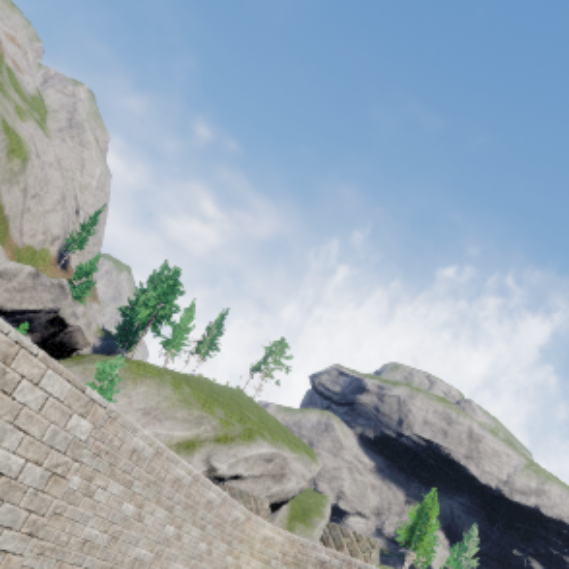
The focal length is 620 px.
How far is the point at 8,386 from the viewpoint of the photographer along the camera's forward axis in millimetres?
5147

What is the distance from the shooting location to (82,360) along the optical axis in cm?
5206

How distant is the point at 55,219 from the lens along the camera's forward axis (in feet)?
267

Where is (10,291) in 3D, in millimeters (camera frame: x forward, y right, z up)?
(47252, -19820, -865)

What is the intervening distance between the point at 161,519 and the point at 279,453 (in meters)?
48.3

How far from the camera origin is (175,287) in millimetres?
68425

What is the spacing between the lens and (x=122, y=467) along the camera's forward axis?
22.0 feet

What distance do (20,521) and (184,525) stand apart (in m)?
3.02

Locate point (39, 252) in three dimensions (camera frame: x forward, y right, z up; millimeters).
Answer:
(76919, -28728, 3196)

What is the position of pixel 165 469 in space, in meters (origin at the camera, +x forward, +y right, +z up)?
(7.45, -1.41, -2.28)

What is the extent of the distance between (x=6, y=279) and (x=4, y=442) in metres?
45.4

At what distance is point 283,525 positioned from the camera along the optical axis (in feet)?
201

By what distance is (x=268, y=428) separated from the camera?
58235mm

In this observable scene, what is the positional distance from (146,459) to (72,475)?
3.78 ft

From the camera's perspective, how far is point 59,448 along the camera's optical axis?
578 cm

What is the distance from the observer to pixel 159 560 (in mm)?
7739

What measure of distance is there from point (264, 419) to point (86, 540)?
56153 mm
